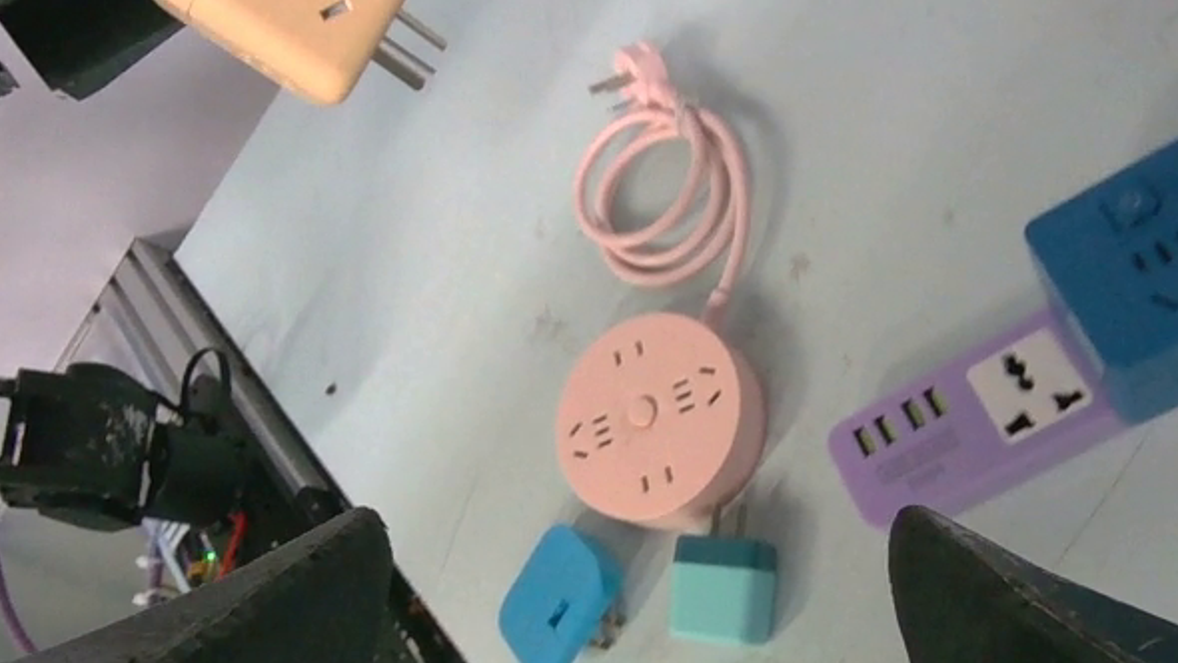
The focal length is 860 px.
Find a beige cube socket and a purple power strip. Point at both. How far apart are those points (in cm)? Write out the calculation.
Beige cube socket: at (292, 4), depth ≈ 22.3 cm
Purple power strip: at (1003, 414), depth ≈ 32.0 cm
Difference across the image ≈ 25.0 cm
Depth difference = 32.0 - 22.3 = 9.7 cm
Total distance = sqrt(difference across the image^2 + depth difference^2) = sqrt(25.0^2 + 9.7^2) = 26.8 cm
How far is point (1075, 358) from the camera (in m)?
0.311
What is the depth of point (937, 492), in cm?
32.6
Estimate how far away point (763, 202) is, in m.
0.434
